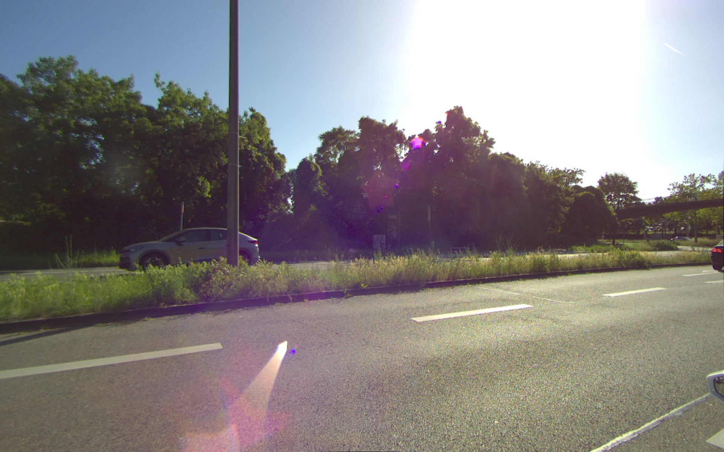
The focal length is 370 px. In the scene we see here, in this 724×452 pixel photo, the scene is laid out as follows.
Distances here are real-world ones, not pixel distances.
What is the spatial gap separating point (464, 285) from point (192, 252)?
9016mm

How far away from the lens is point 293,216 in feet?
102

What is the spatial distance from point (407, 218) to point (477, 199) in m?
8.56

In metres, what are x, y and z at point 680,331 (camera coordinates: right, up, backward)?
(5.01, -1.56, -5.90)

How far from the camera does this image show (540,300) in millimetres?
8002

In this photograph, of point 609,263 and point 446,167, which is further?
point 446,167

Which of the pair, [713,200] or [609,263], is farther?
[713,200]

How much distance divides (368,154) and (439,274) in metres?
23.4

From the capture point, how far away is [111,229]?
23328 mm

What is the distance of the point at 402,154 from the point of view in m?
38.8

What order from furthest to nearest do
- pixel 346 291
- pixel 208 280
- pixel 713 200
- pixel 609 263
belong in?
pixel 713 200, pixel 609 263, pixel 346 291, pixel 208 280

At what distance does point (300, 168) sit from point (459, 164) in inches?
667

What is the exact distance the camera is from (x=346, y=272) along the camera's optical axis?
8.97 meters

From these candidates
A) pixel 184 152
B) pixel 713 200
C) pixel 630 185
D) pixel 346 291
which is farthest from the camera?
pixel 630 185

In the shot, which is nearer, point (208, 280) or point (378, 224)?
point (208, 280)

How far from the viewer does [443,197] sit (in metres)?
39.5

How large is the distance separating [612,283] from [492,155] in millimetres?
29818

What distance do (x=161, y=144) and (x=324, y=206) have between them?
490 inches

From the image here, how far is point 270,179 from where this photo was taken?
95.3ft

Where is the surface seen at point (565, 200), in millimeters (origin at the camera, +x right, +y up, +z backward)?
(27207, 3596, -50265)

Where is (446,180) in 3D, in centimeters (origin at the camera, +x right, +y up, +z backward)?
(785, 439, -3562)

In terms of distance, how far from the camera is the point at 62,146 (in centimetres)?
1877

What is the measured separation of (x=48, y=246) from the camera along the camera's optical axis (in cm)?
2100
